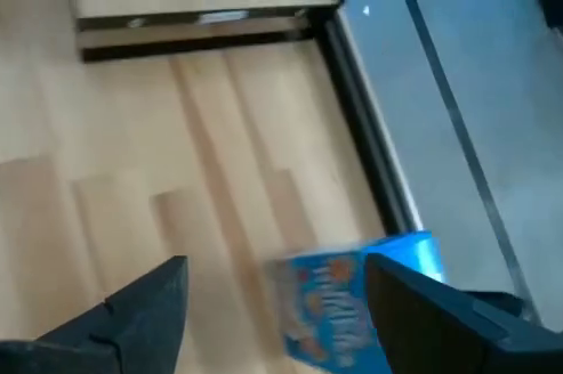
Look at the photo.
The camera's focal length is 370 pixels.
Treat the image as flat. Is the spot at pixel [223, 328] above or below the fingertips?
Below
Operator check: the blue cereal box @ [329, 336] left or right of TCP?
right
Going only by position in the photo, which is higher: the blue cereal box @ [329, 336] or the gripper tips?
The gripper tips
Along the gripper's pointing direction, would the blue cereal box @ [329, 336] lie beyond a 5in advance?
No
